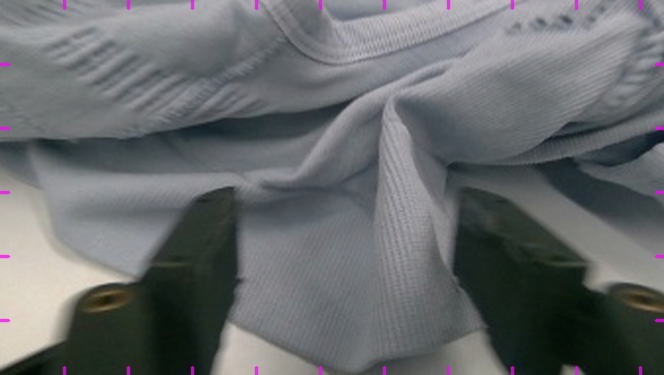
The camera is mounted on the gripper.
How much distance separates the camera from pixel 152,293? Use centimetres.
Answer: approx. 6.6 cm
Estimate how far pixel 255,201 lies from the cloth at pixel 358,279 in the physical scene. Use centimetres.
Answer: approx. 4.4 cm
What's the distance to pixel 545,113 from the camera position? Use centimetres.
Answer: approx. 12.4 cm
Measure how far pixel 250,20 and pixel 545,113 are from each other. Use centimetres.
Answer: approx. 8.8 cm
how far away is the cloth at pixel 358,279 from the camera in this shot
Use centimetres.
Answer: approx. 12.4 cm
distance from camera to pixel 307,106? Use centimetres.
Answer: approx. 15.1 cm
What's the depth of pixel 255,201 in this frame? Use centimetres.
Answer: approx. 14.3 cm
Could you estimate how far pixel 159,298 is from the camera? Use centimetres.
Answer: approx. 6.6 cm
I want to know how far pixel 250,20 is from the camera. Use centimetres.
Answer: approx. 12.1 cm
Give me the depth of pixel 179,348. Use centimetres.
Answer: approx. 6.8 cm
